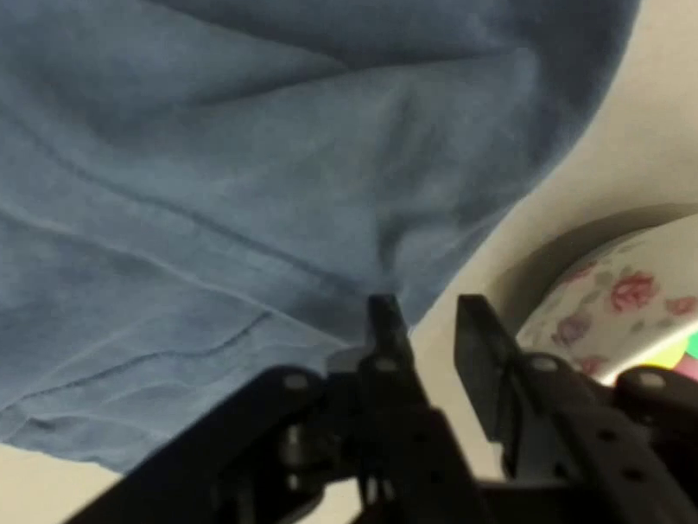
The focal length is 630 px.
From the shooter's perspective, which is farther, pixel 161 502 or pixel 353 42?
pixel 353 42

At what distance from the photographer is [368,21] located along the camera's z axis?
165mm

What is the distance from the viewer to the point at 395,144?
179 mm

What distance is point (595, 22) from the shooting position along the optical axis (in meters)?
0.178

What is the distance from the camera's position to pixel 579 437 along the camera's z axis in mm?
100

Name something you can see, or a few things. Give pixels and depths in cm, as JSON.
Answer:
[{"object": "white flowered bowl", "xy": [626, 290], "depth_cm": 19.8}, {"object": "shirt", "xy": [142, 160], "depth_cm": 15.9}]

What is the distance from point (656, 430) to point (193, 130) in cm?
12.2

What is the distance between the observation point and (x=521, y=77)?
18.1 centimetres

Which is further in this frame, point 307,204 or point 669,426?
point 307,204

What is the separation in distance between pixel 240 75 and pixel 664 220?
18.7cm

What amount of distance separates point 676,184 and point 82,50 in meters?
0.218

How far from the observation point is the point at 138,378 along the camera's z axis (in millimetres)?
229

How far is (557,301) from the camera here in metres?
0.224

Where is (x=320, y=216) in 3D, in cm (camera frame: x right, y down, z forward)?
(-0.9, -1.3, 18.4)

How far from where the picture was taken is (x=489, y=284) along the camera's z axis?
0.862 ft

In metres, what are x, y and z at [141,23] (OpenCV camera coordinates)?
(-0.049, -0.057, 0.147)

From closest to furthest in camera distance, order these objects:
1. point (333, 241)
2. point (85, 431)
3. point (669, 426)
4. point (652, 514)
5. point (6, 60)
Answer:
point (652, 514) < point (669, 426) < point (6, 60) < point (333, 241) < point (85, 431)
